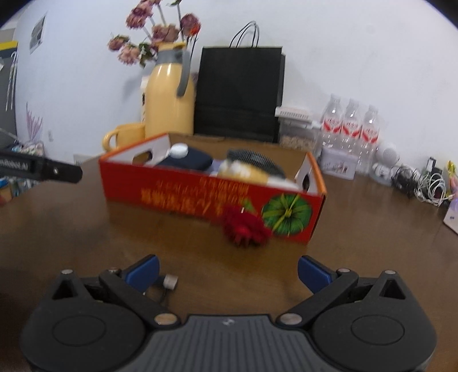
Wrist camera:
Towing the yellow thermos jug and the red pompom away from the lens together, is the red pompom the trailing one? yes
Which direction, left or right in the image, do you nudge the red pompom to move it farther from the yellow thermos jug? right
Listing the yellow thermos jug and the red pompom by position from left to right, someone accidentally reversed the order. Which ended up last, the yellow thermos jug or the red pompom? the yellow thermos jug
